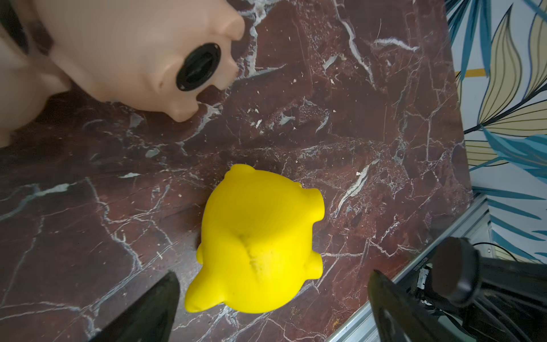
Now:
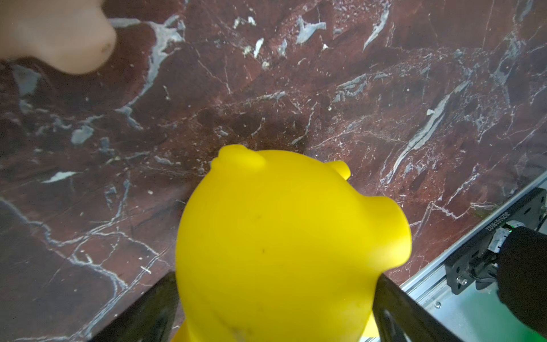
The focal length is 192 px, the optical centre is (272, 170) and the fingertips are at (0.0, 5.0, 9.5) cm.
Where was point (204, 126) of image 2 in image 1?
[222, 160]
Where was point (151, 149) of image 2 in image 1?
[188, 168]
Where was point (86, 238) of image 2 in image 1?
[129, 221]
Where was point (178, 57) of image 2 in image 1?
[215, 122]
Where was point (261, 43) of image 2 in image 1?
[260, 121]
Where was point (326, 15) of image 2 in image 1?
[295, 113]
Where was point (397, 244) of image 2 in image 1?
[320, 212]
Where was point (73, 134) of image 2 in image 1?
[147, 152]
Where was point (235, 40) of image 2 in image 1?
[247, 118]
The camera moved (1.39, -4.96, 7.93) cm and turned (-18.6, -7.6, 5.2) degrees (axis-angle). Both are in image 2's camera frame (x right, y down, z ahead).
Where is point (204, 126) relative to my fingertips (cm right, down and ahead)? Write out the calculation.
In image 1: (222, 160)
Lens distortion: small
With the camera's turn undone = (222, 160) rotated by (18.6, 7.6, -5.2) degrees = (242, 99)
Parallax in x = 242 - 204 = 38 px
Pixels from centre = 242 - 272 = -30 px
Depth = (focal length * move right - pixels from centre * move ahead) / parallax = (192 * 1.39 - (-30) * 7.93) / 38 = (266.88 - (-237.9)) / 38 = 504.78 / 38 = 13.3 cm
Right of the camera ≈ -4.8 cm
Down from the camera ≈ -2.8 cm
From the fingertips = (right, down, depth) - fingertips = (-4.8, -2.8, 13.3) - (0.0, 5.0, 9.5) = (-4.8, -7.8, 3.8) cm
If I closed now, would that point be between the fingertips? no
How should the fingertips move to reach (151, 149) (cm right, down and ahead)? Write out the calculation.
In image 1: (188, 168)
Lens distortion: small
With the camera's turn undone = (188, 168) rotated by (18.6, 7.6, -5.2) degrees = (211, 112)
Parallax in x = 211 - 151 = 60 px
Pixels from centre = 211 - 272 = -61 px
Depth = (focal length * move right - pixels from centre * move ahead) / parallax = (192 * 1.39 - (-61) * 7.93) / 60 = (266.88 - (-483.73)) / 60 = 750.61 / 60 = 12.5 cm
Right of the camera = (x - centre x) * depth / focal length = (151 - 272) * 12.5 / 192 = -7.9 cm
Down from the camera = (y - centre y) * depth / focal length = (149 - 170) * 12.5 / 192 = -1.4 cm
From the fingertips = (right, down, depth) - fingertips = (-7.9, -1.4, 12.5) - (0.0, 5.0, 9.5) = (-7.9, -6.4, 3.0) cm
If I closed now, would that point be between the fingertips? no
